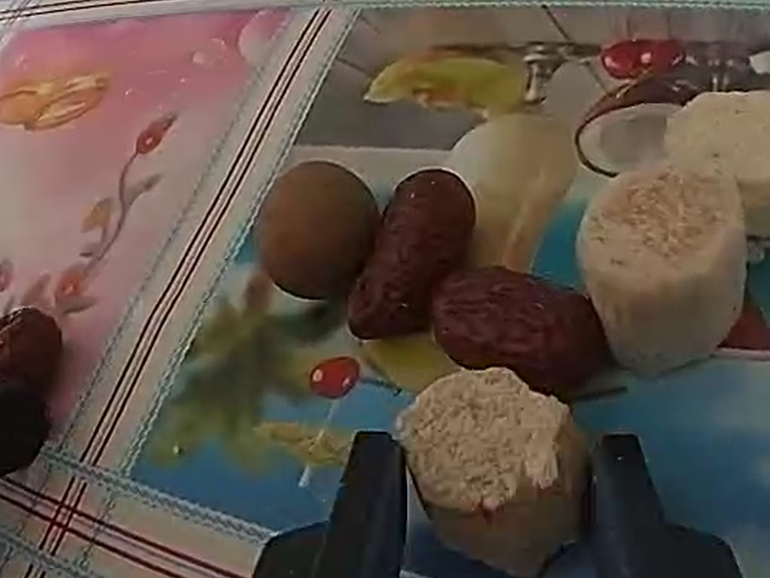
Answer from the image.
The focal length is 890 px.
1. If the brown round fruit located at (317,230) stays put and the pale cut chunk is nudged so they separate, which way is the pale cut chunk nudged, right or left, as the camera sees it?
right
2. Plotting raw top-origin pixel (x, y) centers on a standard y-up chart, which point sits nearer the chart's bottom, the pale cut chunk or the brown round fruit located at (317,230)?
the brown round fruit
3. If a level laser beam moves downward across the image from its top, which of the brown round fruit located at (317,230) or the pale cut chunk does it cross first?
the brown round fruit
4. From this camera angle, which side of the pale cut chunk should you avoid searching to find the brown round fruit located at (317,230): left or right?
right
